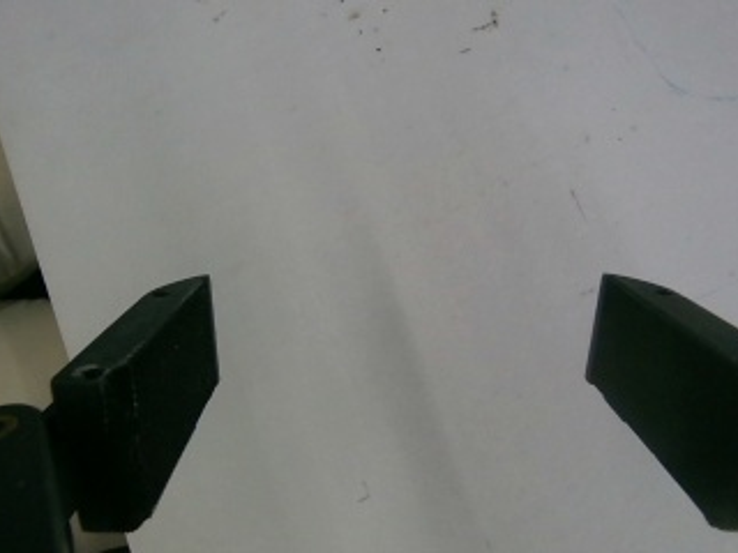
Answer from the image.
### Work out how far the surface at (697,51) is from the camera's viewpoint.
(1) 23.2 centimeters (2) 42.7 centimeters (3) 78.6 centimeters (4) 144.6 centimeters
1

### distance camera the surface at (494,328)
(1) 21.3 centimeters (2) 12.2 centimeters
1

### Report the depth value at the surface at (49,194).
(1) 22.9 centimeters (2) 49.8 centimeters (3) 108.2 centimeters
1

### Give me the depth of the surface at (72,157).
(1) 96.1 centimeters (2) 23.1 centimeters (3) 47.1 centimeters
2

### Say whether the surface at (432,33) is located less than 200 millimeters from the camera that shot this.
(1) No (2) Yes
1

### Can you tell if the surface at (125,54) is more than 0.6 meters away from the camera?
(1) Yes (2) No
2

